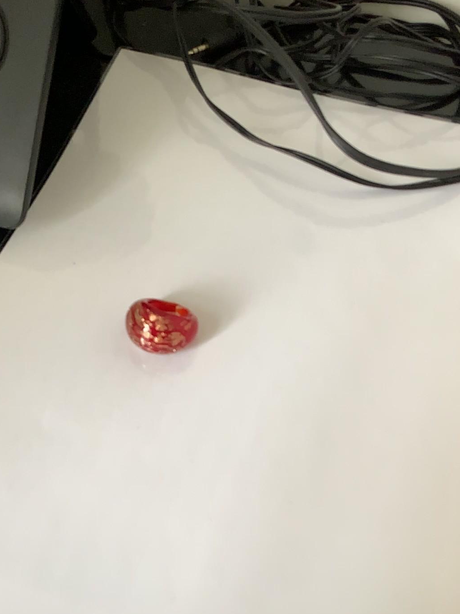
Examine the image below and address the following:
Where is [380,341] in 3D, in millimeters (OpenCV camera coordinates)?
(60, 14, 287)

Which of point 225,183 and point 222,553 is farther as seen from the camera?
point 225,183

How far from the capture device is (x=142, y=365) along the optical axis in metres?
0.28

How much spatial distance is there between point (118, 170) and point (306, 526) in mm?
187

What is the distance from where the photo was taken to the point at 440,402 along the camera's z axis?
0.27 m

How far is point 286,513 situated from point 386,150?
19cm

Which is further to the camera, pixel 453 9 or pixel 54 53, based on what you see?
pixel 453 9

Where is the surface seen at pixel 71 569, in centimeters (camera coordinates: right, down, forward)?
(-5, 9, 23)

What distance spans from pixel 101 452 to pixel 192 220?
0.39 feet

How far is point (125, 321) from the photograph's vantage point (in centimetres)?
29

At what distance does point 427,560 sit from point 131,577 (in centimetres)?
10

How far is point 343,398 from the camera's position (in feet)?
0.90

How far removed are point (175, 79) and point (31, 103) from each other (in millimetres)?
107

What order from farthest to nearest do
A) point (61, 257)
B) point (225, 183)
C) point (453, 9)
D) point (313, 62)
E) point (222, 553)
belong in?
point (453, 9) → point (313, 62) → point (225, 183) → point (61, 257) → point (222, 553)

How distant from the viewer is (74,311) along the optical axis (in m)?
0.29

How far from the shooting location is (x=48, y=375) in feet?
0.90

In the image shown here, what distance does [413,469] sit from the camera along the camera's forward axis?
258mm

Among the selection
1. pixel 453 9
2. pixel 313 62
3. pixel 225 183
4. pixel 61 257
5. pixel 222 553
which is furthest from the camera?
pixel 453 9

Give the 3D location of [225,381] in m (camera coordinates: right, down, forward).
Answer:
(0.00, 0.03, 0.27)

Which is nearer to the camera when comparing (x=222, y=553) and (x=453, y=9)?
(x=222, y=553)

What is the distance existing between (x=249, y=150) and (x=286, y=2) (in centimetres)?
11

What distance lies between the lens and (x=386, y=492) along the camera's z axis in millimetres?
252

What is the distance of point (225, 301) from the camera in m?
0.30
